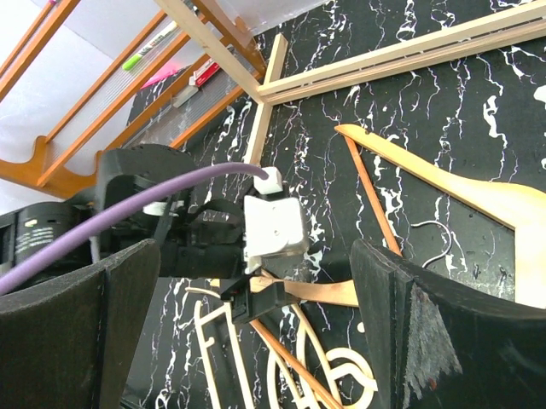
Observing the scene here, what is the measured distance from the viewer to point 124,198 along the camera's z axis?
0.793 ft

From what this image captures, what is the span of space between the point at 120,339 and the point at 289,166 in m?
0.421

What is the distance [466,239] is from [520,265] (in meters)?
0.052

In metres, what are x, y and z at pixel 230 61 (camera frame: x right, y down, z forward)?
(-0.064, -0.217, 0.496)

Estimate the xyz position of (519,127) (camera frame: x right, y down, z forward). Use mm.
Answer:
(256, -83, 344)

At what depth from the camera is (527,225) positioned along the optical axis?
0.304 meters

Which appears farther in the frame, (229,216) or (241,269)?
(229,216)

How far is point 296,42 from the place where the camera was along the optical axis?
23.67 inches

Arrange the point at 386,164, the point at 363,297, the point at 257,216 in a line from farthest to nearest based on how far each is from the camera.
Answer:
the point at 386,164
the point at 257,216
the point at 363,297

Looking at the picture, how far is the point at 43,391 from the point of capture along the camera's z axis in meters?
0.072

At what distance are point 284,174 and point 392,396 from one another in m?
0.421

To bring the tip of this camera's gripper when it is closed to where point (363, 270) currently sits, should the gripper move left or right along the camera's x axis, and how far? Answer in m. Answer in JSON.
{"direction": "right", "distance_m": 0.044}

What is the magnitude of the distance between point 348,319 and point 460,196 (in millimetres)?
179

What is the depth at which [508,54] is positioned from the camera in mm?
376

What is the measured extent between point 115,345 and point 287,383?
12.98 inches

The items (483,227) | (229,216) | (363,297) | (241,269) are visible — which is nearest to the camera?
(363,297)

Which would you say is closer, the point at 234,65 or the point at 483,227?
the point at 483,227

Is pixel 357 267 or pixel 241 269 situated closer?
pixel 357 267

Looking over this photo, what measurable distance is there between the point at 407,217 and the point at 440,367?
0.325 meters

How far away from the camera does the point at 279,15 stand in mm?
646

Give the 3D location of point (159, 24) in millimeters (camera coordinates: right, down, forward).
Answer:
(-202, -327, 592)

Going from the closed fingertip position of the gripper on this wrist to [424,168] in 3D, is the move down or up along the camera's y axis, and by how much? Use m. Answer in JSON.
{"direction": "up", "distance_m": 0.061}

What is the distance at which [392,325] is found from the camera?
0.345ft

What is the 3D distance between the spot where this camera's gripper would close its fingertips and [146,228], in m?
0.151

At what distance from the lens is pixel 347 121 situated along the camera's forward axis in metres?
0.475

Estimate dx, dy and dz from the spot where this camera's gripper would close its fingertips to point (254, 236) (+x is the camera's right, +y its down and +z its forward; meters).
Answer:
(-0.007, 0.006, 0.113)

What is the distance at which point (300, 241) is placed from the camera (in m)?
0.255
